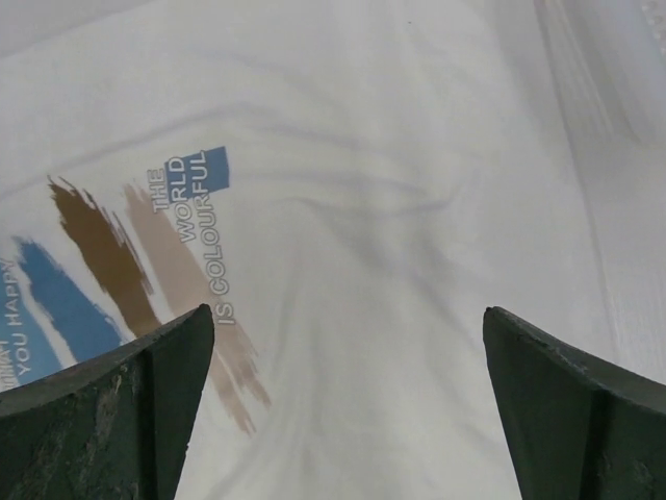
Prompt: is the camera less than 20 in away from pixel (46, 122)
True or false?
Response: True.

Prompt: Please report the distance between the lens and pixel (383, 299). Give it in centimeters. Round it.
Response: 29 cm.

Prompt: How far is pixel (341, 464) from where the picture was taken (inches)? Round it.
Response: 11 in.

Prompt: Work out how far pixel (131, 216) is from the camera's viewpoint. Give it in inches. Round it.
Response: 13 in.

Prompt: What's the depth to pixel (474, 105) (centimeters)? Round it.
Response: 28 cm.

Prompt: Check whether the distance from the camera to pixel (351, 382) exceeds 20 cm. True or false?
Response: True.

